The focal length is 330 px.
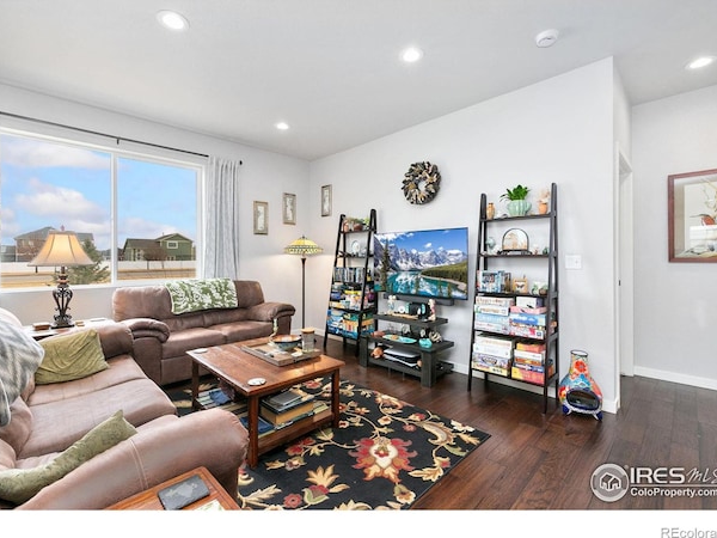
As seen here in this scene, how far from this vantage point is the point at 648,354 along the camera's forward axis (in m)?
3.23

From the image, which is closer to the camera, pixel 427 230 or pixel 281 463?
pixel 281 463

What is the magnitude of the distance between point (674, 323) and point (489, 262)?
1755 mm

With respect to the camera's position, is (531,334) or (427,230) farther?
(427,230)

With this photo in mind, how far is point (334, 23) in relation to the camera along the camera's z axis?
7.13 feet

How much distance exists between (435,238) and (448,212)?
354 mm

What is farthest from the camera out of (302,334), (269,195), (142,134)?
(269,195)

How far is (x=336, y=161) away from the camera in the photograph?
15.9 feet

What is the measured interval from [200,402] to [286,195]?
11.0 feet

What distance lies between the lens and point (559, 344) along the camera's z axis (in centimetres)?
282

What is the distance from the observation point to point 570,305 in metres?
2.77

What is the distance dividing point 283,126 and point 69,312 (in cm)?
299

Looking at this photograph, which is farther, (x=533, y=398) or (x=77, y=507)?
(x=533, y=398)

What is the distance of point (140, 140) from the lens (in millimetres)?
3657

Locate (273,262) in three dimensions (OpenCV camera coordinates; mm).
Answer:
(-1279, -99, 4872)

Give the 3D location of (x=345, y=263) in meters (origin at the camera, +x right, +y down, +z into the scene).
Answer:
(-0.18, -0.08, 4.67)

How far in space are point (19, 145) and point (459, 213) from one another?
4401 mm

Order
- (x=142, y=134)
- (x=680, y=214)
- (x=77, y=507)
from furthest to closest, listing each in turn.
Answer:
(x=142, y=134) → (x=680, y=214) → (x=77, y=507)

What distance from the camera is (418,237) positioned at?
142 inches

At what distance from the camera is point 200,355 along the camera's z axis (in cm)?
244

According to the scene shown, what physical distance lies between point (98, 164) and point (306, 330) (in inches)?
124

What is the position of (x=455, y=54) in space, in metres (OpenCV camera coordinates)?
(0.74, -1.63, 2.50)

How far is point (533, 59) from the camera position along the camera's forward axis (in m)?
2.57
